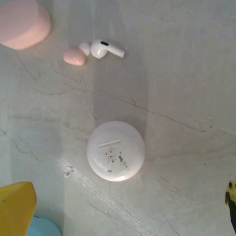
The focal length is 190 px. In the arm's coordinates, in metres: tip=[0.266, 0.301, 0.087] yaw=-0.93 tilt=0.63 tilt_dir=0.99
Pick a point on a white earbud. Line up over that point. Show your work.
White earbud: at (105, 49)
Where the gripper would land: (150, 170)
Gap right in the image ≈ -0.036 m
Gap up in the image ≈ 0.107 m
Image right, in the arm's axes = (cos(yaw), sin(yaw)) = (cos(-0.93), sin(-0.93)) = (0.598, -0.802)
Image up, in the arm's axes = (-sin(yaw), cos(yaw)) = (0.802, 0.598)
Move = gap right × image right + gap up × image up = -0.036 × (0.598, -0.802) + 0.107 × (0.802, 0.598) = (0.064, 0.093) m
New position = tip + move = (0.266, 0.301) + (0.064, 0.093) = (0.330, 0.394) m
Distance to move = √(0.064² + 0.093²) = 0.113 m
Lined up before the move (within 0.02 m)? 0.113 ≥ 0.02, so no
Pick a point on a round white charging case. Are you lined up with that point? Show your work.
Round white charging case: at (115, 151)
Where the gripper would land: (150, 170)
Gap right in the image ≈ -0.026 m
Gap up in the image ≈ 0.017 m
Image right, in the arm's axes = (cos(yaw), sin(yaw)) = (cos(-0.93), sin(-0.93)) = (0.598, -0.802)
Image up, in the arm's axes = (-sin(yaw), cos(yaw)) = (0.802, 0.598)
Move = gap right × image right + gap up × image up = -0.026 × (0.598, -0.802) + 0.017 × (0.802, 0.598) = (-0.002, 0.031) m
New position = tip + move = (0.266, 0.301) + (-0.002, 0.031) = (0.264, 0.332) m
Distance to move = √((-0.002)² + 0.031²) = 0.031 m
Lined up (within 0.02 m)? 0.031 ≥ 0.02, so no
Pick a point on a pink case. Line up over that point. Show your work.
Pink case: at (20, 23)
Where the gripper would land: (150, 170)
Gap right in the image ≈ -0.118 m
Gap up in the image ≈ 0.138 m
Image right, in the arm's axes = (cos(yaw), sin(yaw)) = (cos(-0.93), sin(-0.93)) = (0.598, -0.802)
Image up, in the arm's axes = (-sin(yaw), cos(yaw)) = (0.802, 0.598)
Move = gap right × image right + gap up × image up = -0.118 × (0.598, -0.802) + 0.138 × (0.802, 0.598) = (0.040, 0.177) m
New position = tip + move = (0.266, 0.301) + (0.040, 0.177) = (0.306, 0.478) m
Distance to move = √(0.040² + 0.177²) = 0.181 m
Lined up before the move (within 0.02 m)? 0.181 ≥ 0.02, so no
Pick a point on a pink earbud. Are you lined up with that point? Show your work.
Pink earbud: at (74, 57)
Where the gripper would land: (150, 170)
Gap right in the image ≈ -0.067 m
Gap up in the image ≈ 0.102 m
Image right, in the arm's axes = (cos(yaw), sin(yaw)) = (cos(-0.93), sin(-0.93)) = (0.598, -0.802)
Image up, in the arm's axes = (-sin(yaw), cos(yaw)) = (0.802, 0.598)
Move = gap right × image right + gap up × image up = -0.067 × (0.598, -0.802) + 0.102 × (0.802, 0.598) = (0.042, 0.115) m
New position = tip + move = (0.266, 0.301) + (0.042, 0.115) = (0.308, 0.416) m
Distance to move = √(0.042² + 0.115²) = 0.122 m
Lined up (within 0.02 m)? 0.122 ≥ 0.02, so no
